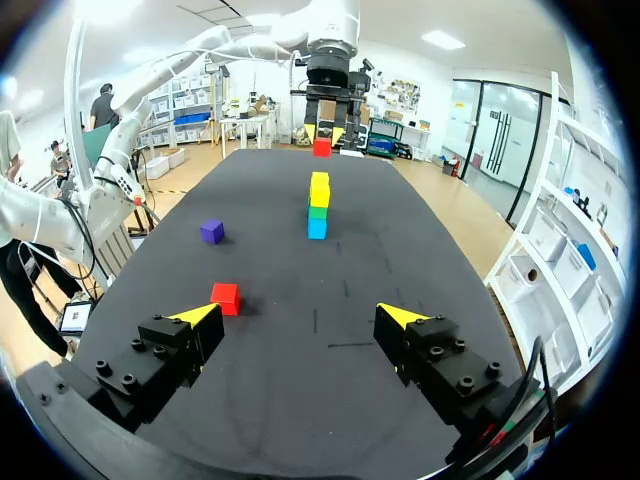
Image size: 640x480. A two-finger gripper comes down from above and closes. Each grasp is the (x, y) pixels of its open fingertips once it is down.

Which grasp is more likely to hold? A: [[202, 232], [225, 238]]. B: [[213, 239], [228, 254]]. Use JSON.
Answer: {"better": "A", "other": "finger_hits_object"}

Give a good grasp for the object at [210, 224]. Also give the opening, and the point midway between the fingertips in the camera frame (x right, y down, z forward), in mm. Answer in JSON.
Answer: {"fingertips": [[199, 229], [230, 239]], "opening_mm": 73, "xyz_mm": [-167, 3, 358]}

